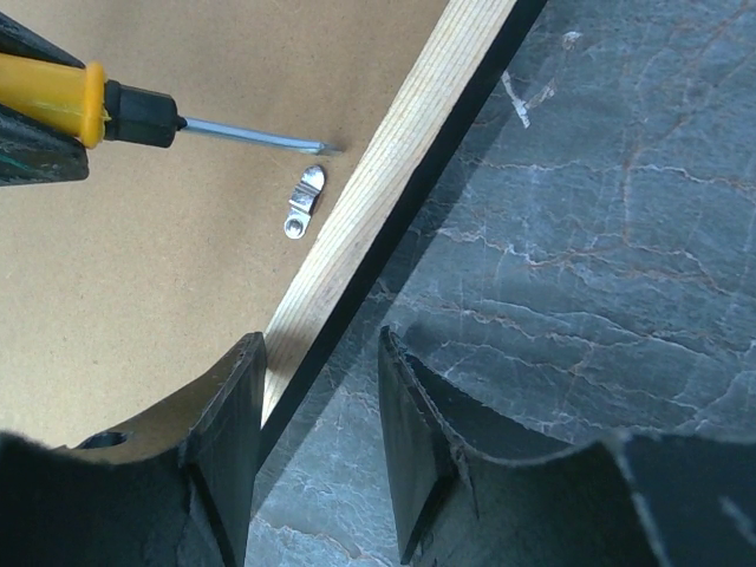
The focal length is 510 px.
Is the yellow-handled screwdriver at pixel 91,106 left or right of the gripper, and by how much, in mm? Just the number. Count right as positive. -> -49
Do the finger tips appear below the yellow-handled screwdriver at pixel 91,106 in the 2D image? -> yes
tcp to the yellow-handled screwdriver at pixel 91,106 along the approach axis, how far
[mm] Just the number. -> 18
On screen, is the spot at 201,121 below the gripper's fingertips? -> no
